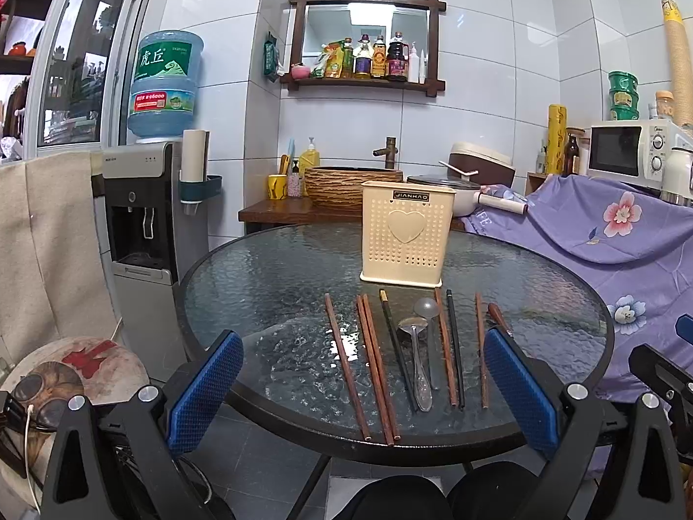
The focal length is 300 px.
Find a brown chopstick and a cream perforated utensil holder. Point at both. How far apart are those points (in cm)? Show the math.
Brown chopstick: at (328, 299), depth ≈ 41.3 cm
Cream perforated utensil holder: at (406, 220), depth ≈ 44.6 cm
Difference across the image ≈ 16.0 cm
Depth difference = 44.6 − 41.3 = 3.3 cm
Straight-line distance = √(difference across the image² + depth difference²) = √(16.0² + 3.3²) = 16.3 cm
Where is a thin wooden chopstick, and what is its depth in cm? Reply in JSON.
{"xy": [480, 319], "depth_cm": 37.3}
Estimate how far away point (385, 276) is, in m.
0.482
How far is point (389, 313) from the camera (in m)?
0.380
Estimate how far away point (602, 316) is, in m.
0.366
